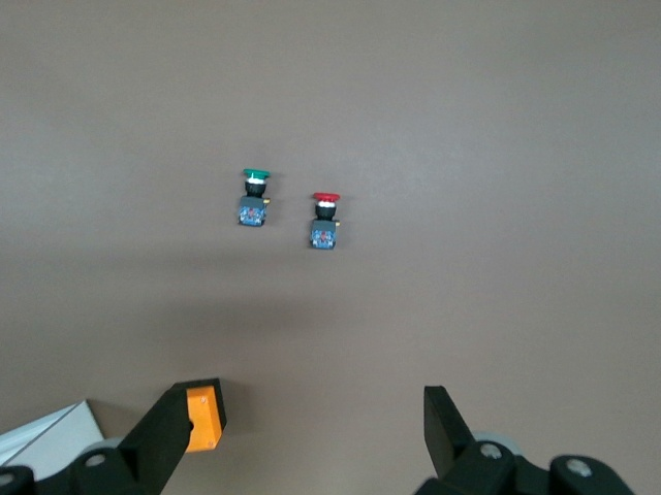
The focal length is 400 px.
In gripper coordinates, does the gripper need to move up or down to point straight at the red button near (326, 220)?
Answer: Up.
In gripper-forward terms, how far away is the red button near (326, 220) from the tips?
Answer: 41.6 centimeters.
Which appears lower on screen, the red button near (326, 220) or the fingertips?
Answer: The fingertips.
